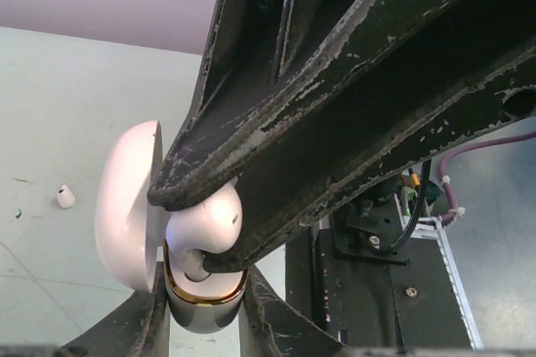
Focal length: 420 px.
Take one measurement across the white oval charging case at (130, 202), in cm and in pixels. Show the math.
Physical size ≈ 4.2 cm
Endpoints: (130, 129), (130, 287)
Apparent size = 287 − 129 = 158 px
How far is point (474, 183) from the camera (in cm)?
48.3
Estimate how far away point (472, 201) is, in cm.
46.1
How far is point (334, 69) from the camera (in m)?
0.079
